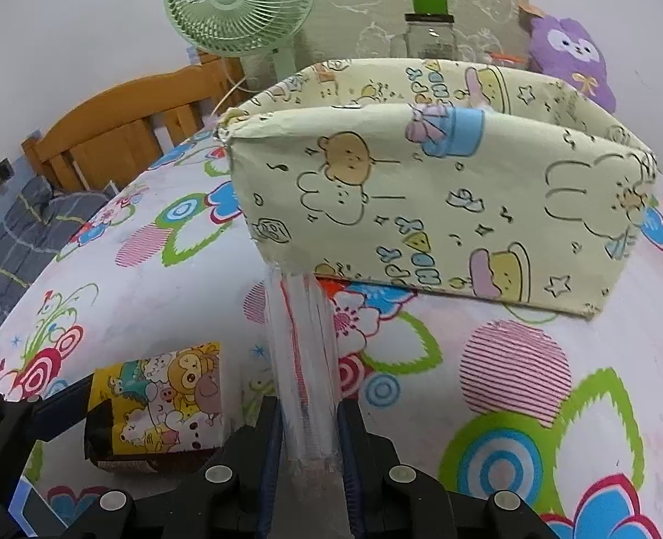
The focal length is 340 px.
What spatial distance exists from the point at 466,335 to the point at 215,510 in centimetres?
13.5

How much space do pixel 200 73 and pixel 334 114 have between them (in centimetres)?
66.5

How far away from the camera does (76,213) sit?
2.483 feet

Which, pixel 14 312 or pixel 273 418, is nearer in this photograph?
pixel 273 418

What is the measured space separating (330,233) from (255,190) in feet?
0.132

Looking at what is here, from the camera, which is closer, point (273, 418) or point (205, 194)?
point (273, 418)

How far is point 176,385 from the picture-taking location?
125mm

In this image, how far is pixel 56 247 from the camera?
0.688 meters

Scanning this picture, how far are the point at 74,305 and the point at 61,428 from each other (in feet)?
0.482

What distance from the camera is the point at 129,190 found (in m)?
0.377

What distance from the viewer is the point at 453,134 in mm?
113

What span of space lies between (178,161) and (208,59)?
1.101 ft

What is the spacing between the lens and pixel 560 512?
8.6cm

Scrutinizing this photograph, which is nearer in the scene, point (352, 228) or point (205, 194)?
point (352, 228)

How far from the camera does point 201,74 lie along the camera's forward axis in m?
0.608

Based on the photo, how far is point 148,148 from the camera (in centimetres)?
78.8

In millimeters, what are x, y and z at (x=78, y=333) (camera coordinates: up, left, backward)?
(-40, 183, -198)

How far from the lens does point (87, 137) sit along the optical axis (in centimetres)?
78.6

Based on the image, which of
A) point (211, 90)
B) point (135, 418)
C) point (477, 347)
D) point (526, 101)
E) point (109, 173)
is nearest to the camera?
point (135, 418)

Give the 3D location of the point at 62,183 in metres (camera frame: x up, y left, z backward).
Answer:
(0.361, 0.961, -0.950)

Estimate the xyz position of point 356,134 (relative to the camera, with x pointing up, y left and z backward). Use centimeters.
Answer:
(5.1, -1.0, -12.3)

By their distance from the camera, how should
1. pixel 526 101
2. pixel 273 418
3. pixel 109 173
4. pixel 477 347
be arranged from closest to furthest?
pixel 273 418 → pixel 477 347 → pixel 526 101 → pixel 109 173

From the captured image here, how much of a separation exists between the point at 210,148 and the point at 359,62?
0.864 ft
